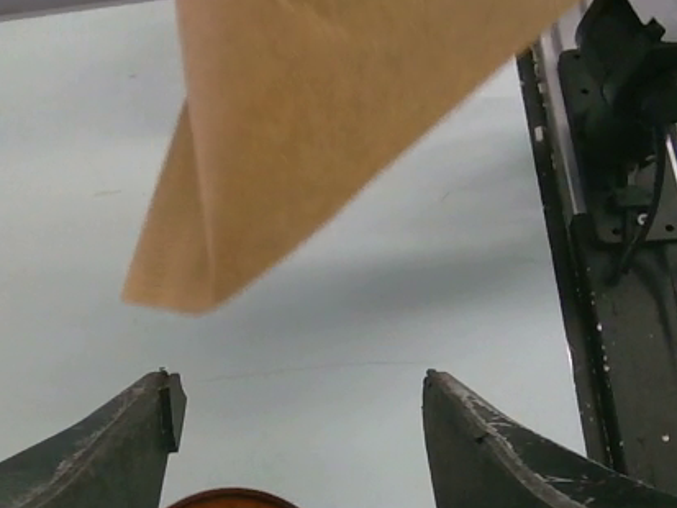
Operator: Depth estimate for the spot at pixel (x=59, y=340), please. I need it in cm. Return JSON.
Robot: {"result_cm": 53.0}
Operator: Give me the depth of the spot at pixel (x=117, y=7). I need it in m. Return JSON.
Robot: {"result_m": 0.722}
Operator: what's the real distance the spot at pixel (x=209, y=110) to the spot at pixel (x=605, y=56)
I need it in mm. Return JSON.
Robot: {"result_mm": 436}
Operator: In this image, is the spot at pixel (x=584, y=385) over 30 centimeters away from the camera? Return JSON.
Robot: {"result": true}
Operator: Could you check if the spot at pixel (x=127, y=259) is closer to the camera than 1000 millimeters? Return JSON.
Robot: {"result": true}
